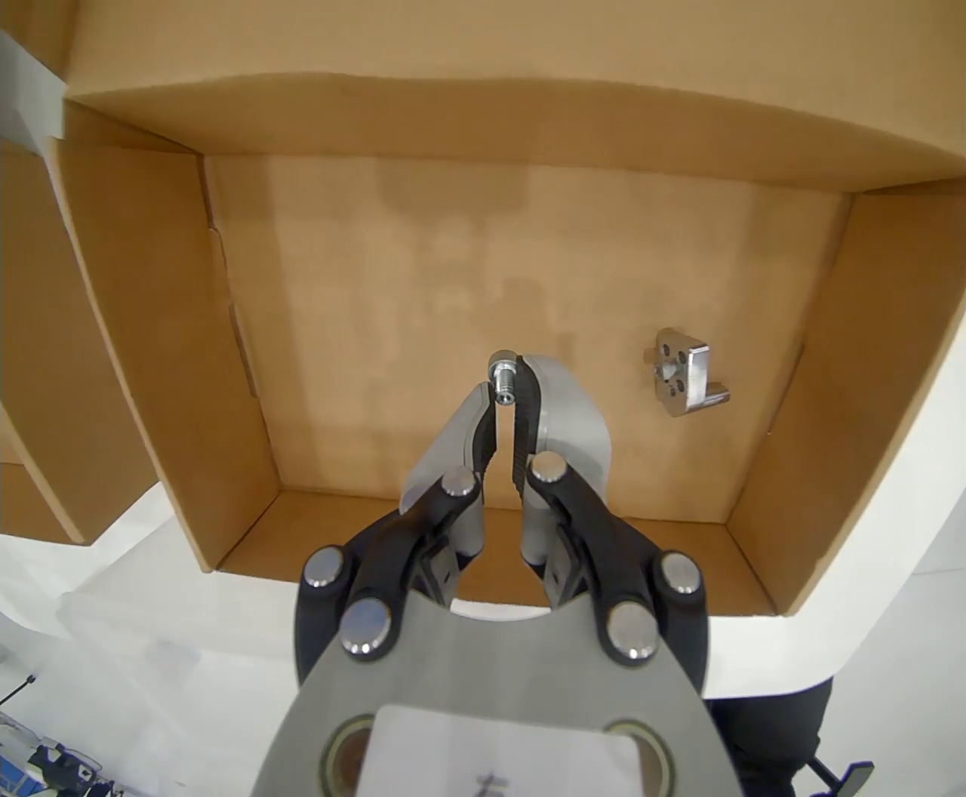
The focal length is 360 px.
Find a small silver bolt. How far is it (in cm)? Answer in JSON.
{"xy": [504, 374], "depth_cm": 12.7}
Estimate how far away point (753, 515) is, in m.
0.212
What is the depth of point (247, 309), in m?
0.185
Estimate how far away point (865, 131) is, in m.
0.100
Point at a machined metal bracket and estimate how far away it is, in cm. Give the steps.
Location: (682, 371)
Edge pixels: (663, 329), (699, 409)
Apparent span = √((699 − 663)² + (409 − 329)²) = 88 px
True span ≈ 4.3 cm
Distance = focal length × true span / apparent span = 360 × 4.3 / 88 = 17.6 cm
